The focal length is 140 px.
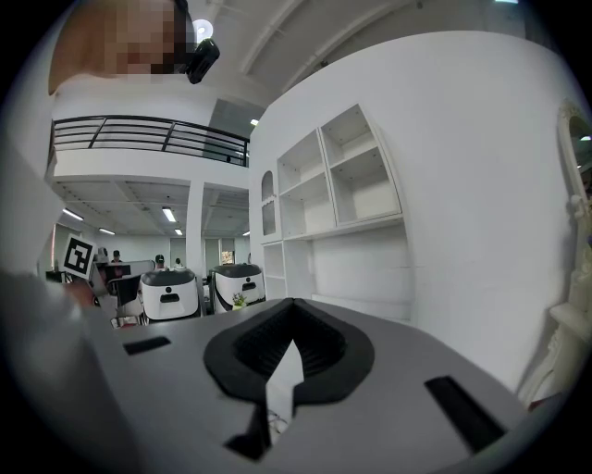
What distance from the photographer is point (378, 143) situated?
487mm

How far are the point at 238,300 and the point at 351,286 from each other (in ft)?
2.99

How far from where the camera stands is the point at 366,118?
51.4 centimetres

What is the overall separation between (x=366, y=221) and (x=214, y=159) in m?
2.55

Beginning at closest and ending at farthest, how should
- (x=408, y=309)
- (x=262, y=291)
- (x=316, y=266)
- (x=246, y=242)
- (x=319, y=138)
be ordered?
(x=408, y=309) → (x=319, y=138) → (x=316, y=266) → (x=262, y=291) → (x=246, y=242)

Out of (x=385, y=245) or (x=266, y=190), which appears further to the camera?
(x=266, y=190)

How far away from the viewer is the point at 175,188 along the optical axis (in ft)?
7.21

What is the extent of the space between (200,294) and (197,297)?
611mm

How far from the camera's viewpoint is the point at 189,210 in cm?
172.0

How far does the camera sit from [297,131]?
1299 millimetres

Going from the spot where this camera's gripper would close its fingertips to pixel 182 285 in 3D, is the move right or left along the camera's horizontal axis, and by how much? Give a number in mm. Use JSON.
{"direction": "left", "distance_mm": 999}

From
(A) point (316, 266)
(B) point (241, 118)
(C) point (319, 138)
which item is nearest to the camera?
(C) point (319, 138)

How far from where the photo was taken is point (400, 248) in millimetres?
643

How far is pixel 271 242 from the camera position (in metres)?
1.02

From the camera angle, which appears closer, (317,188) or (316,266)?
(317,188)

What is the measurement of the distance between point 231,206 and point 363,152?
3.40 metres

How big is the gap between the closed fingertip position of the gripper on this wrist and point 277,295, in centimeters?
110.1

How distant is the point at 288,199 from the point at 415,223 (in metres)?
0.82

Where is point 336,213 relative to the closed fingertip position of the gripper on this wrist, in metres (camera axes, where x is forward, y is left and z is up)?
(0.543, -0.199, 0.148)

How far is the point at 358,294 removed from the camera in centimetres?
80.7

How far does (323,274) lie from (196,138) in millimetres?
3142

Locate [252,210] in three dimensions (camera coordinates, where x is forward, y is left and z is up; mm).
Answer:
(2153, 705, 361)

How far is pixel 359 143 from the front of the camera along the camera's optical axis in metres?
0.78

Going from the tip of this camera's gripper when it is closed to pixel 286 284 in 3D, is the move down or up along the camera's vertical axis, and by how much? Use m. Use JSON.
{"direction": "down", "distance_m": 0.287}

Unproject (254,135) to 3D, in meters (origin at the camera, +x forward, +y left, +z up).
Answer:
(2.337, 0.806, 1.902)

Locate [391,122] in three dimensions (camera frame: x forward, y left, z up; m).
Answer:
(0.625, -0.590, 0.683)

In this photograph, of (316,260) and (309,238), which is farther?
(316,260)
